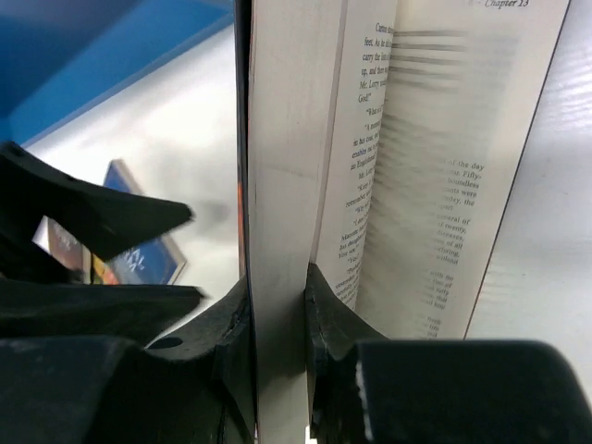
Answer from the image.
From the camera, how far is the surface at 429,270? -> About 7.9 inches.
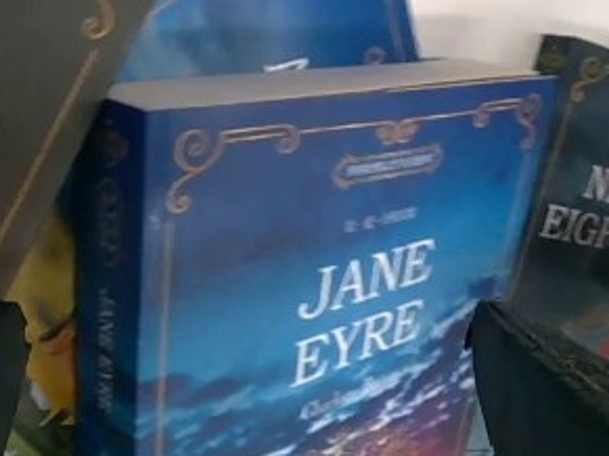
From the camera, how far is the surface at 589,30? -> About 13.5 inches.
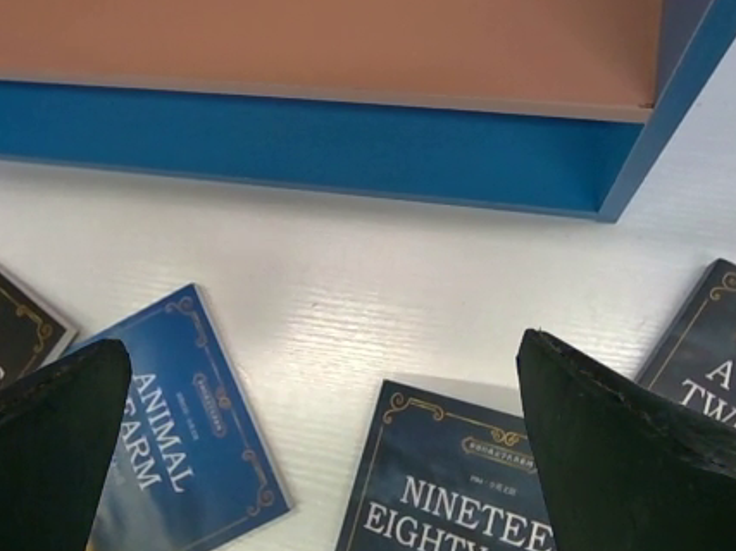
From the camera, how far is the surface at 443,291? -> About 15.3 inches.
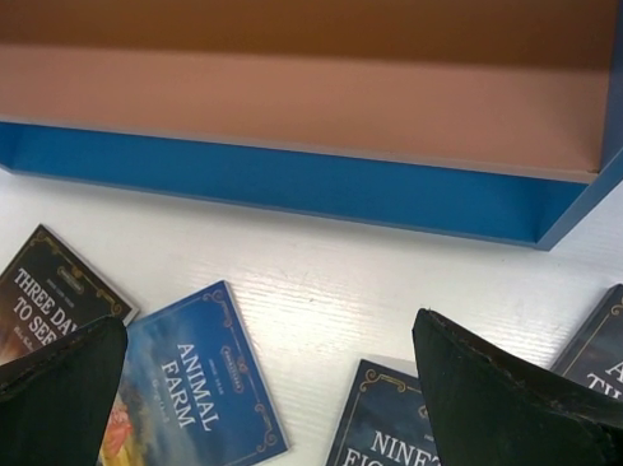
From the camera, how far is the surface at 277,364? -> About 15.5 inches.
